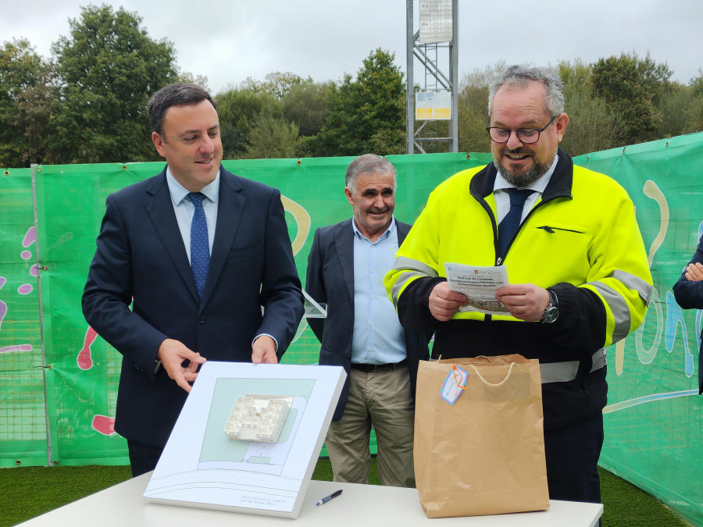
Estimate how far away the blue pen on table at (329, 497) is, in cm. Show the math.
Endpoints: (316, 505), (342, 490)
Physical span ≈ 8.1 cm
Span in the image = √((342 − 316)² + (505 − 490)²) = 30 px
Focal length ≈ 640 px
Depth = focal length × physical span ÷ span in the image = 640 × 8.1 ÷ 30 = 172.8 cm
